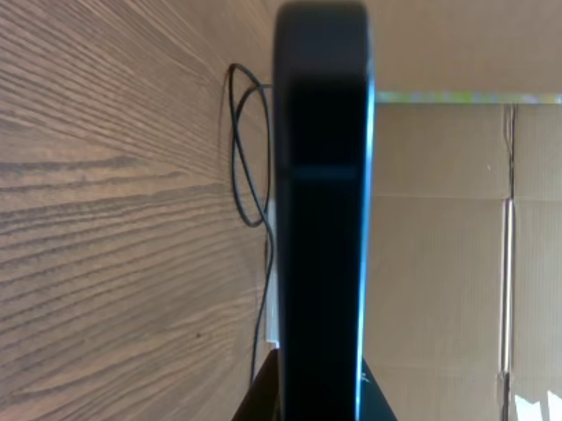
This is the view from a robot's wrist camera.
[INFO] point column 11, row 204 depth estimate: 21 centimetres
[INFO] point column 380, row 231 z-depth: 101 centimetres
[INFO] point column 36, row 224 distance to camera: 22 centimetres
[INFO] range to point column 558, row 233: 93 centimetres
[INFO] distance from camera to point column 448, row 204: 98 centimetres
[INFO] camera-to-point column 439, row 341 distance: 97 centimetres
